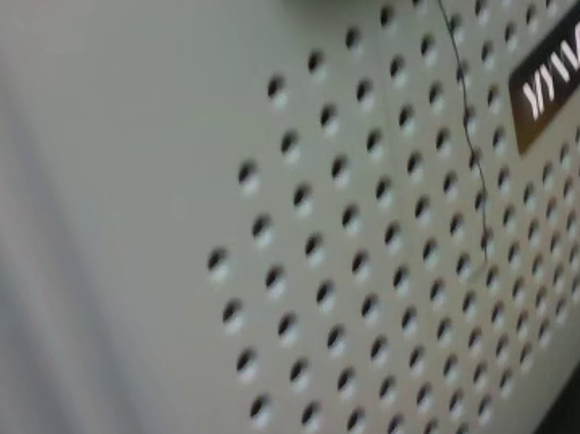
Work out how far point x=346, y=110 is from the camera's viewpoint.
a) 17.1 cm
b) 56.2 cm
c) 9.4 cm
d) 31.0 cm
a

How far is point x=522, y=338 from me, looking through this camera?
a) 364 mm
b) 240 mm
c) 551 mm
b

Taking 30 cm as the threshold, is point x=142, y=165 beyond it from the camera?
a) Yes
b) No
b

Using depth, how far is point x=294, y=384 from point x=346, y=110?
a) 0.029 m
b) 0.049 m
b

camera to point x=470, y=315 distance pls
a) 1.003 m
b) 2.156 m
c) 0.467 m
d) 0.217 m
d

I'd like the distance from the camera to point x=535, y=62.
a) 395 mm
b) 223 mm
b

